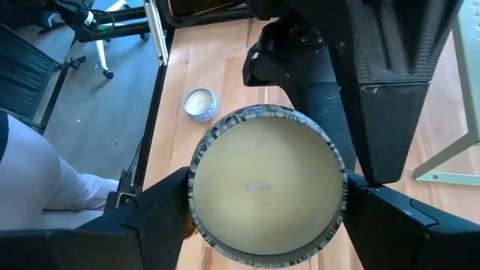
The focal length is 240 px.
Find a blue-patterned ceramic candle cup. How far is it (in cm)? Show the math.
Location: (267, 175)
Endpoints: (188, 186), (346, 186)
Apparent size = 346 - 188 = 158 px
Actual size ≈ 5.9 cm
Distance from the camera = focal length × actual size / apparent size = 240 × 5.9 / 158 = 9.0 cm
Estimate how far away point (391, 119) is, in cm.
7.7
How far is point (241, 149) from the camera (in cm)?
9.1
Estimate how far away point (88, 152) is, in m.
1.580
